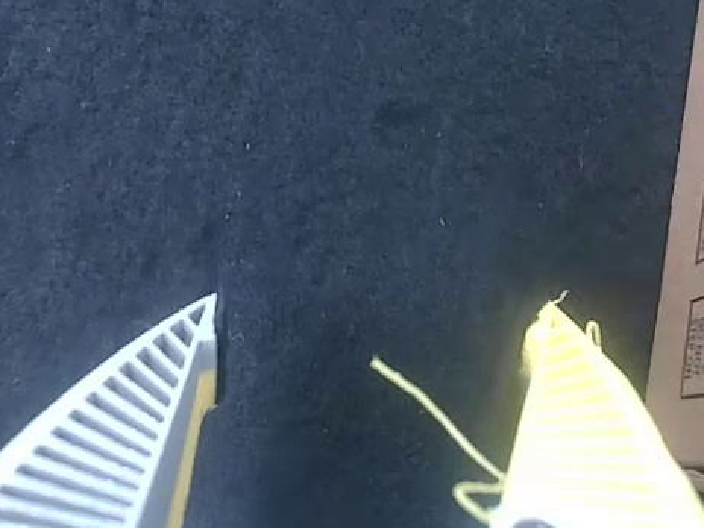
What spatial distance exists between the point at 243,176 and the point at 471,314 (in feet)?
0.219

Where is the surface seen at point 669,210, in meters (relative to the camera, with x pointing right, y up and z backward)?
(0.083, 0.014, -0.188)

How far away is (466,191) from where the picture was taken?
182 mm

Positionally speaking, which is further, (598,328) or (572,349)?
(598,328)

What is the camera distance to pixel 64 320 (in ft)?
0.526

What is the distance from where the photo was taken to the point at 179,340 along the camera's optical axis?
4.17 inches

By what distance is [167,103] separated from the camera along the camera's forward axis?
0.178 meters

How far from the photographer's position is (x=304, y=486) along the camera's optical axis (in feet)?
0.518

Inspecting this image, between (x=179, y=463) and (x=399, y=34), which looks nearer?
(x=179, y=463)

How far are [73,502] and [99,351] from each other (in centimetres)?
8.9

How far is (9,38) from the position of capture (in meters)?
0.177

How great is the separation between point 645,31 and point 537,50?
3.3 centimetres

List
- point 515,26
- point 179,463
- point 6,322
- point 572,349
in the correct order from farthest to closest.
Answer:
point 515,26 > point 6,322 > point 572,349 > point 179,463

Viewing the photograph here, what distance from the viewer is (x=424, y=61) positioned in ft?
0.626

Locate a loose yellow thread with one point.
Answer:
[452,427]

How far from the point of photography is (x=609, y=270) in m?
0.181

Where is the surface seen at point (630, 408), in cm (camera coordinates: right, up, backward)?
(4.1, -2.1, -10.9)

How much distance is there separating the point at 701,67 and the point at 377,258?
10.6 cm
